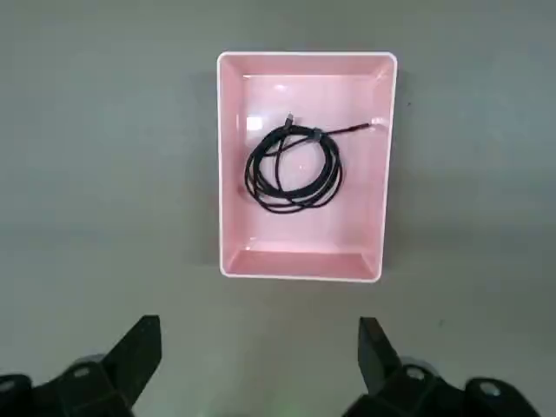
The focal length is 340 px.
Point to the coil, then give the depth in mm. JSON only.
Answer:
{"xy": [294, 164], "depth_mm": 578}

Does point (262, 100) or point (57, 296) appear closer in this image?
point (262, 100)

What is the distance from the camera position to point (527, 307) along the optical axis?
0.601 meters

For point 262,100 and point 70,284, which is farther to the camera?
point 70,284

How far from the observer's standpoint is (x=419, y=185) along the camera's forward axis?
57.0 centimetres

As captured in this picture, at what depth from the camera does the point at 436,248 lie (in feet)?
1.934

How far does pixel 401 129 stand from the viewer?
0.554 meters

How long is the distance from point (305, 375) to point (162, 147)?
1.651ft

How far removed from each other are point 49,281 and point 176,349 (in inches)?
11.03

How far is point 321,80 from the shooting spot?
0.547 meters

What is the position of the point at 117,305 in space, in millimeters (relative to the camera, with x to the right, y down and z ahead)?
(-312, 178, 647)

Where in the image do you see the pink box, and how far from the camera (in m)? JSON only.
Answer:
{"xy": [300, 262], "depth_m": 0.566}

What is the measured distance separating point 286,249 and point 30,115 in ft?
1.671

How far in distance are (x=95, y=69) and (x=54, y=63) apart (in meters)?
0.072

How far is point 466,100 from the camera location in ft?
1.764

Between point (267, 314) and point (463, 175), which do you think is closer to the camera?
point (463, 175)

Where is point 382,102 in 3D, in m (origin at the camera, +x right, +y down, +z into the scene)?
(0.155, -0.167, 0.503)

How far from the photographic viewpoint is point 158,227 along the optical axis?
613mm

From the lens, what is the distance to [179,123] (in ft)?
1.884
